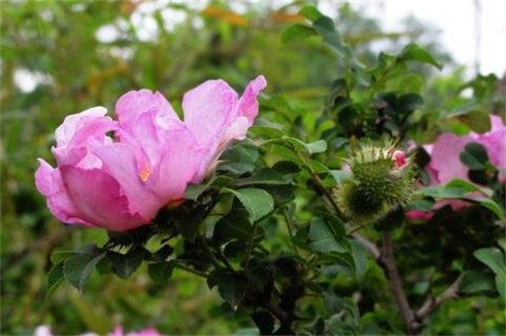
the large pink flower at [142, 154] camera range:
15.0 inches
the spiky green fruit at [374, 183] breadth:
1.1 inches
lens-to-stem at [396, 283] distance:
19.0 inches
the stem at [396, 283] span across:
0.2 inches
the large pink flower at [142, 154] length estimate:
2.9 inches
